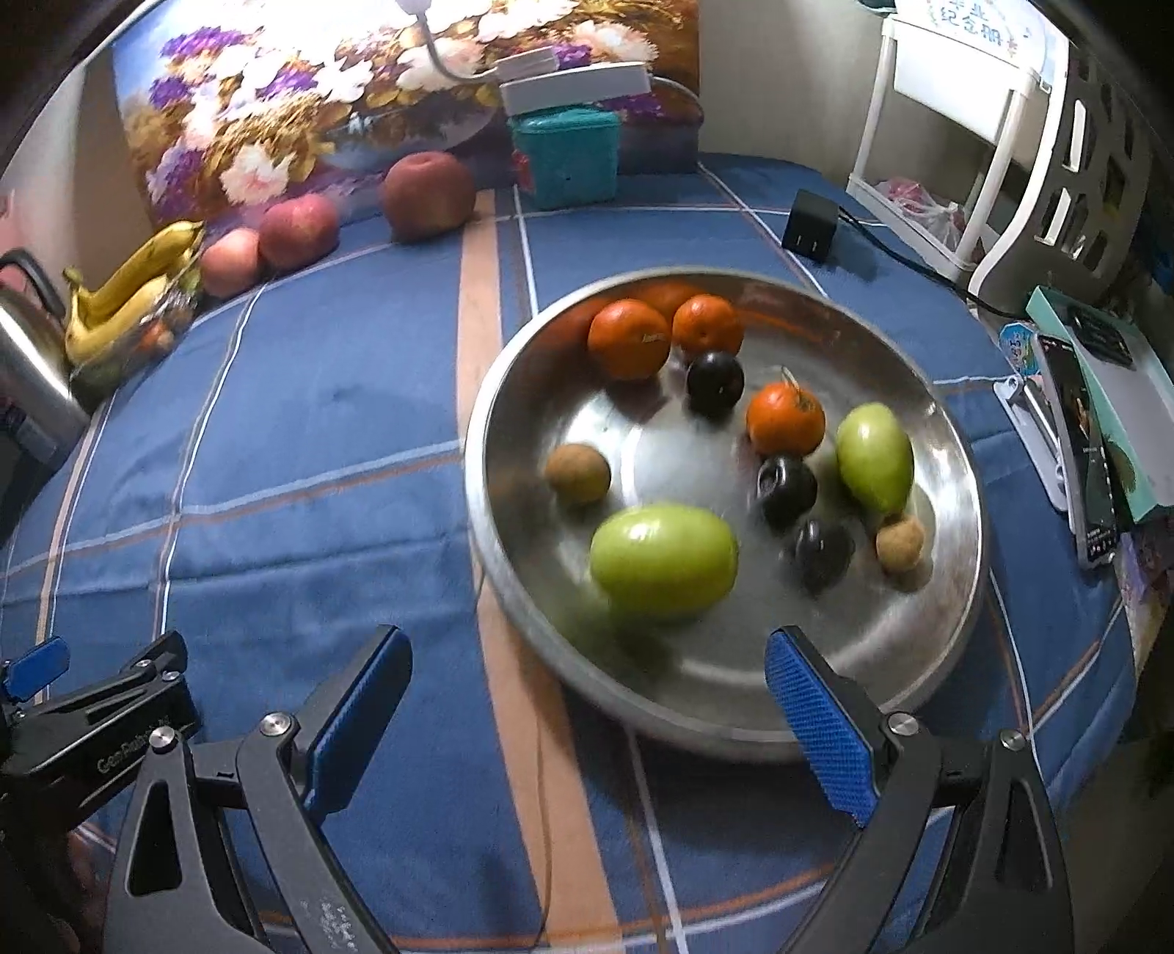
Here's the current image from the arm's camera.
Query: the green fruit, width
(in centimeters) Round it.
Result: 5 centimetres
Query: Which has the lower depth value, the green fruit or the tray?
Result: the green fruit
